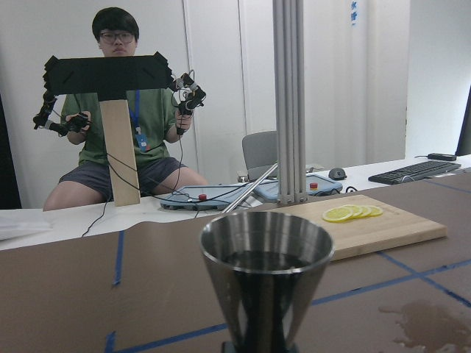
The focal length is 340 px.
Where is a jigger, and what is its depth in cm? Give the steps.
Position in the image: (267, 279)
Opposite edges: (212, 282), (319, 282)
Apparent span = 319 - 212 = 107 px
Real span ≈ 5.6 cm
Depth = focal length · real span / apparent span = 340 · 5.6 / 107 = 17.8 cm
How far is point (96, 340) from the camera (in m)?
0.385
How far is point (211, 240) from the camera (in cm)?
20.7
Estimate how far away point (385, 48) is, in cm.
245.8
